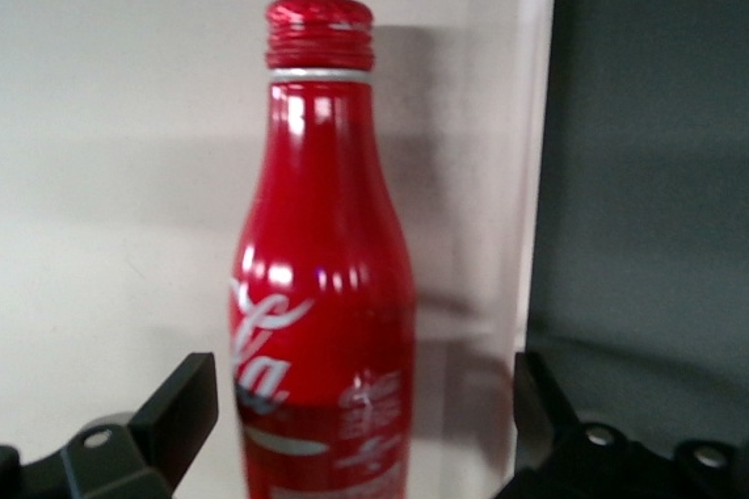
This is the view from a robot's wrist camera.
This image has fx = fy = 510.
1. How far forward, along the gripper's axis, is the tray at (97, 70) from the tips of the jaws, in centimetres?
4.0 cm
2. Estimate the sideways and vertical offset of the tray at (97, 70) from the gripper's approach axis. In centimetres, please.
Left 9.8 cm, up 9.2 cm
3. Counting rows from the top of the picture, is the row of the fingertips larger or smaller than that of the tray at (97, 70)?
Larger
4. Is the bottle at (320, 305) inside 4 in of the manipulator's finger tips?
Yes
